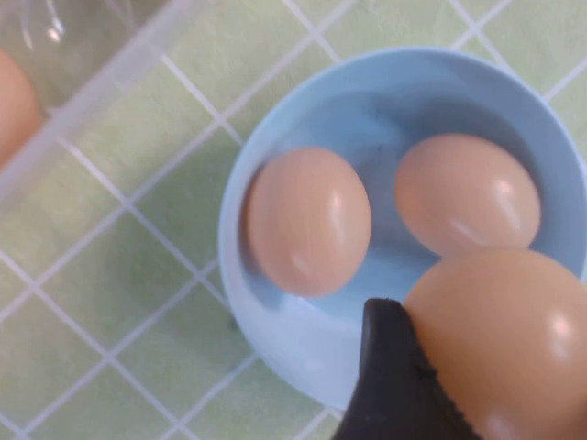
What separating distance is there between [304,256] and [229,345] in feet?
0.221

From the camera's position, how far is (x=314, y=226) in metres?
0.176

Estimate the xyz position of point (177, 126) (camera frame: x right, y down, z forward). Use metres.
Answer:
(-0.044, -0.038, 0.211)

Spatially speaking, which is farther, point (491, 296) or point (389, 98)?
point (389, 98)

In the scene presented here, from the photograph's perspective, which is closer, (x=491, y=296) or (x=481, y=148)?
(x=491, y=296)

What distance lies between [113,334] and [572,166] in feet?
0.584

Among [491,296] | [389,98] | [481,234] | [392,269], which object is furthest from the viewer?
[392,269]

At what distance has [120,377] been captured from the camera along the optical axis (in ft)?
0.733

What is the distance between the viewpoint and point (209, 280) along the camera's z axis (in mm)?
220

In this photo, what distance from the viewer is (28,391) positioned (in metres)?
0.220

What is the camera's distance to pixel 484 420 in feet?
0.328

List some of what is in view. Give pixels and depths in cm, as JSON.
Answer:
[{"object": "blue bowl", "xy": [276, 338], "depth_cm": 19.7}, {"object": "egg", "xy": [504, 338], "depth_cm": 10.1}]

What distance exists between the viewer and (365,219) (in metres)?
0.186

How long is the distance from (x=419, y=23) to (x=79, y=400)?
0.197m

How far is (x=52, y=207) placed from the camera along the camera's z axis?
0.693 ft

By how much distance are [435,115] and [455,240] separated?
0.049m

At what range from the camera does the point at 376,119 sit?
8.24 inches

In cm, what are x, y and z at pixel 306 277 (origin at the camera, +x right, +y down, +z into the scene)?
(0.4, 1.7, 18.1)
